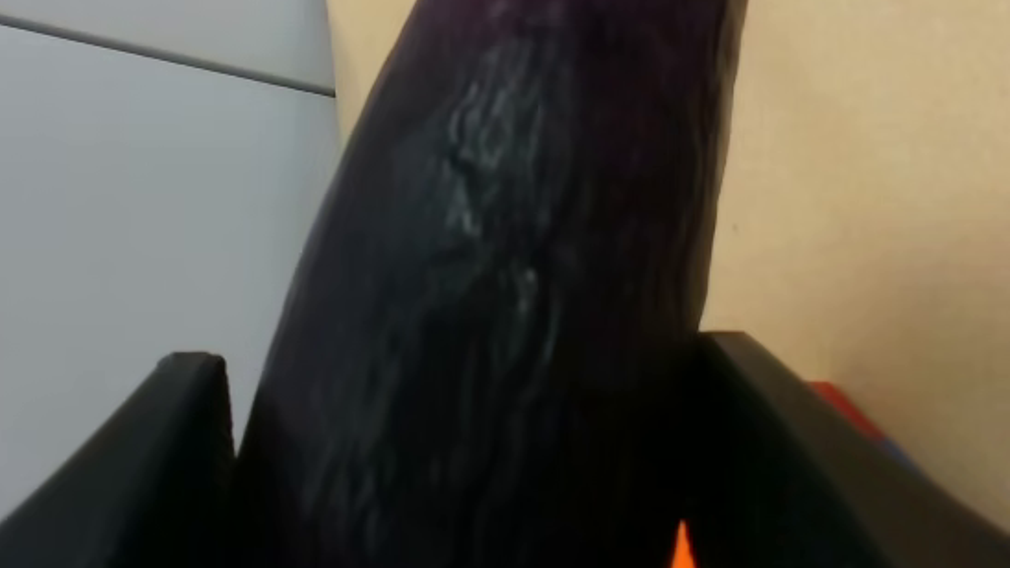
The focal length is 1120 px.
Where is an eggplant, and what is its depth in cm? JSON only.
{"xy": [459, 439], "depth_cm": 8.6}
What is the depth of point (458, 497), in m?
0.085
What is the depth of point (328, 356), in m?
0.092
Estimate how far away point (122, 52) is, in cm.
41.0
